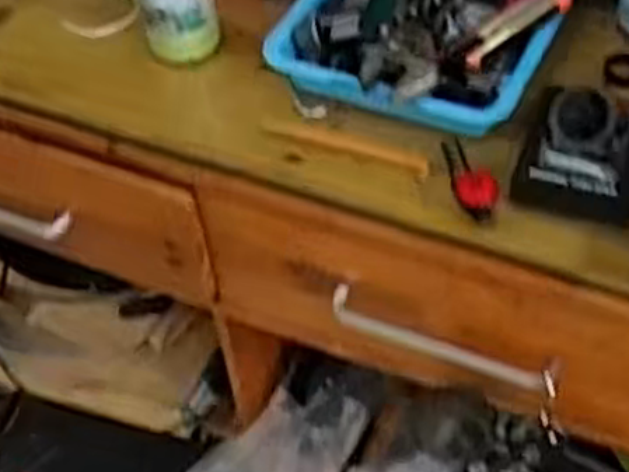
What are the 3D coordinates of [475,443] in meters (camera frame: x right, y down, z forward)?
(0.141, 0.181, 0.927)

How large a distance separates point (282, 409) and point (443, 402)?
1.124 feet

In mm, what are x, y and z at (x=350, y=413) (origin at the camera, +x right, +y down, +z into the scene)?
(41, 199, 1195)

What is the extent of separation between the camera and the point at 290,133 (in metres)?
0.935

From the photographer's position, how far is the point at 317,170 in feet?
3.043

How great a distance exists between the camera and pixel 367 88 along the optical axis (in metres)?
0.894

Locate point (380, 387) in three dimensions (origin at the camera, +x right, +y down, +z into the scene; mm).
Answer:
(75, 172, 1216)

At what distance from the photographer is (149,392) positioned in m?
1.262

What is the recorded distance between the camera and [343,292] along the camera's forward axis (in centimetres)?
94.1

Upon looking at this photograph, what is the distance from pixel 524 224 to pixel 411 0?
0.761ft

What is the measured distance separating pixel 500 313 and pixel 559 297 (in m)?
0.061

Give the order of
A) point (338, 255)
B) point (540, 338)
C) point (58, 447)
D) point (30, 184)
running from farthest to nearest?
point (58, 447)
point (30, 184)
point (338, 255)
point (540, 338)

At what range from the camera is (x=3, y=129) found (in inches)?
40.29

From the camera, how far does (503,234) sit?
2.752 ft

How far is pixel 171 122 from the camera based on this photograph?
41.02 inches

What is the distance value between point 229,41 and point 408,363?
36.5 centimetres

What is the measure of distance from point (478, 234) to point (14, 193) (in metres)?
0.467

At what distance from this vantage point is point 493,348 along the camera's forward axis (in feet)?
2.910

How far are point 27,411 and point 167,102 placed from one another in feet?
2.107

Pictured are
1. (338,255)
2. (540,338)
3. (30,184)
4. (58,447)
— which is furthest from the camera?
(58,447)

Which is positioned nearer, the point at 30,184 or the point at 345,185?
the point at 345,185

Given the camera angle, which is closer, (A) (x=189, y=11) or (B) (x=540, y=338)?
(B) (x=540, y=338)

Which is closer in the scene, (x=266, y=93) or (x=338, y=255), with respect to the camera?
(x=338, y=255)
